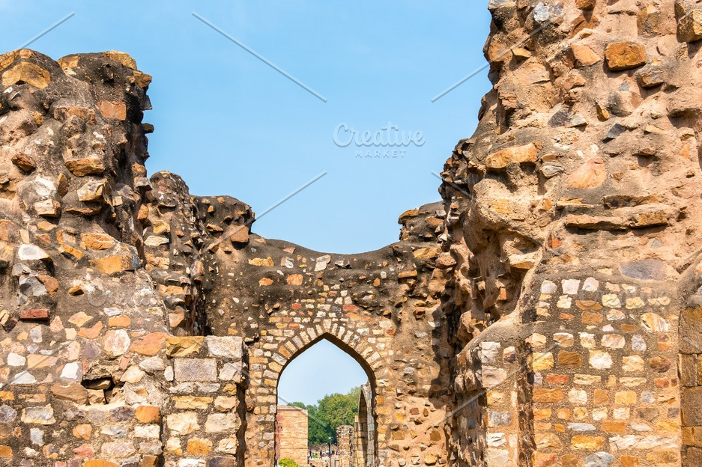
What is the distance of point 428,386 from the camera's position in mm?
15557

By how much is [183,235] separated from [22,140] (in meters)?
8.64

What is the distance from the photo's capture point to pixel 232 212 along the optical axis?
16616mm

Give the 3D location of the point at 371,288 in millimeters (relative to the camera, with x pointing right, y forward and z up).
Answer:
(375, 16134, -1046)

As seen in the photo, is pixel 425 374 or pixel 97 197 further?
pixel 425 374

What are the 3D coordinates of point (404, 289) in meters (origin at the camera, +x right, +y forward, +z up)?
(1.00, 16.14, -1.06)

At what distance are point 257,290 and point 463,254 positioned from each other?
8219mm

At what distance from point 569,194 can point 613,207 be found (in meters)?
0.33

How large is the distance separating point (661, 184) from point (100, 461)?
439cm

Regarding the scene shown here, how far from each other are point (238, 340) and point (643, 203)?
3123 mm

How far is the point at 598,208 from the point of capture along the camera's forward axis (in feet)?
21.0

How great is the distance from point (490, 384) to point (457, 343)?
21.3 feet

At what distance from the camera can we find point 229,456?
553 centimetres

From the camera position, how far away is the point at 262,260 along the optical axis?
16.3 metres

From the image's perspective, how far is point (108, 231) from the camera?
244 inches

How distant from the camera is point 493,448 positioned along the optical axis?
6203 millimetres

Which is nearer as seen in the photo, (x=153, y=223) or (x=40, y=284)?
(x=40, y=284)

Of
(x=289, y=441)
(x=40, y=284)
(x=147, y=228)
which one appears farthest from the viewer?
(x=289, y=441)

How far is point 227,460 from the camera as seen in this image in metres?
5.53

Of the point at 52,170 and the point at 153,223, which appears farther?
the point at 153,223

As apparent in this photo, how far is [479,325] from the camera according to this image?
780 cm

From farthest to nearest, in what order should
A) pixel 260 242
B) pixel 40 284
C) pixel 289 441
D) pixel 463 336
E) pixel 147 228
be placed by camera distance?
pixel 289 441 > pixel 260 242 > pixel 147 228 > pixel 463 336 > pixel 40 284

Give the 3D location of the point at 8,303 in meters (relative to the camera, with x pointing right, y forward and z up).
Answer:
(-2.31, 5.68, -0.47)
